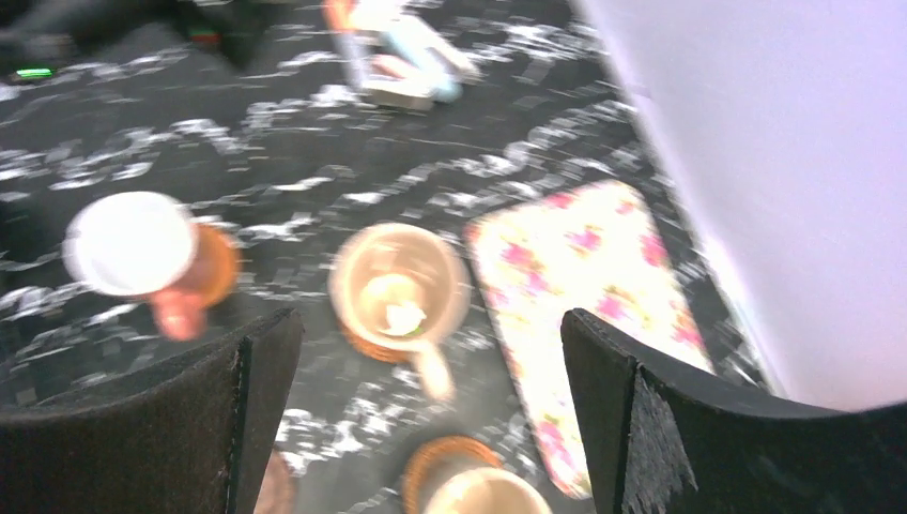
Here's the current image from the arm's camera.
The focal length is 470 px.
Question: To bring the floral tray at (x=568, y=251) to the small cup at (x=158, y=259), is the motion to the right or to the left in the image?
Answer: left

Question: Would the fingertips overshoot the level of the floral tray at (x=568, y=251) were the gripper moved 0.1 m forward along its axis? True or false?
Answer: False

Question: If the robot picked up the floral tray at (x=568, y=251) and set it down at the small cup, would the object move farther from the camera or closer to the camera?
Answer: closer

